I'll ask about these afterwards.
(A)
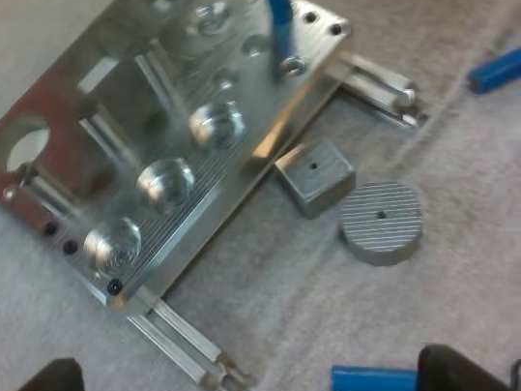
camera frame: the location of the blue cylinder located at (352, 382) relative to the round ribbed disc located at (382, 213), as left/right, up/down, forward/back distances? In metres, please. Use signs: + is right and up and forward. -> -0.024, -0.100, -0.023
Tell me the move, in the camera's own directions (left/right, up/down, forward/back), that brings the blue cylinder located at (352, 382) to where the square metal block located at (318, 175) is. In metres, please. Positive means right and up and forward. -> -0.012, 0.125, 0.044
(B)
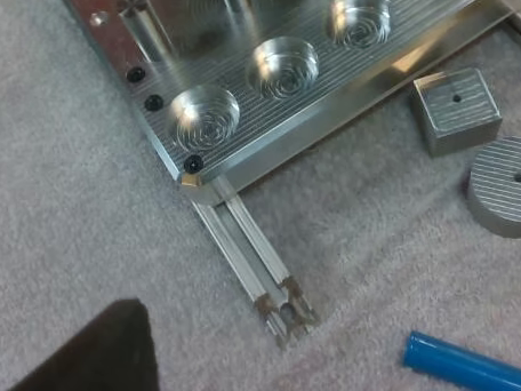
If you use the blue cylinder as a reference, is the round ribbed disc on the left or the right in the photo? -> right
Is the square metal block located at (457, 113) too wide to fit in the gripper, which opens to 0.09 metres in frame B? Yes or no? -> No.
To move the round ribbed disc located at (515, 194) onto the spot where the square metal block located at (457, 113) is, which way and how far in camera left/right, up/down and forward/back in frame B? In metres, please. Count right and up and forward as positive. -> -0.026, 0.043, 0.023
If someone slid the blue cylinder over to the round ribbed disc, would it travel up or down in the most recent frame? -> up
